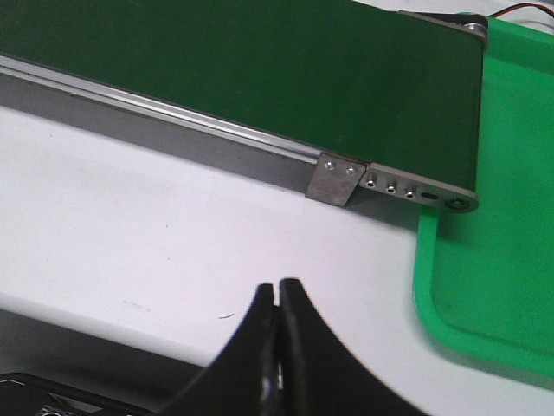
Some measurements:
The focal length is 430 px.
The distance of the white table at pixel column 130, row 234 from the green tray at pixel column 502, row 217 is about 307 mm.
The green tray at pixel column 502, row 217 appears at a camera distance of 367 mm.
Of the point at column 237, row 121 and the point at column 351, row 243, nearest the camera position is the point at column 237, row 121.
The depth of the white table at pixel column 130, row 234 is 325 mm.
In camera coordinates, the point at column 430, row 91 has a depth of 328 mm.
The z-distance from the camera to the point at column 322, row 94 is 316 mm.
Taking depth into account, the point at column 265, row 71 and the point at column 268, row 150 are 62 mm apart.
